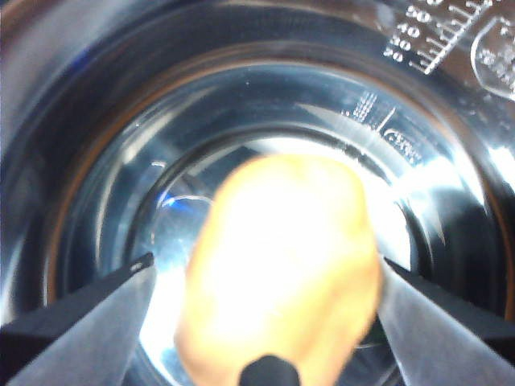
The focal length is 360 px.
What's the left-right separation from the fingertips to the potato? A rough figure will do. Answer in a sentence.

It's 5 mm right.

